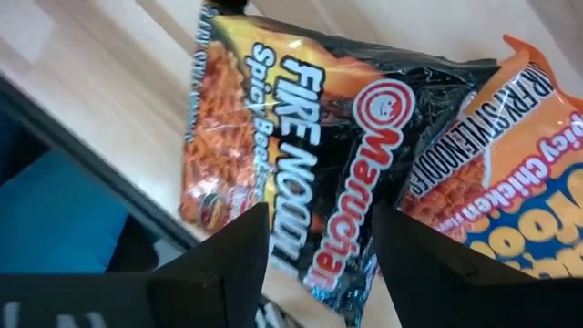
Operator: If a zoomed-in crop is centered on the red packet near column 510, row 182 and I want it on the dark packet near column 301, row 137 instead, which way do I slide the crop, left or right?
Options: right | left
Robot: left
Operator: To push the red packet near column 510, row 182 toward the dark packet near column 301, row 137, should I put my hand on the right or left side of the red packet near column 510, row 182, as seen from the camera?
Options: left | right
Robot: right
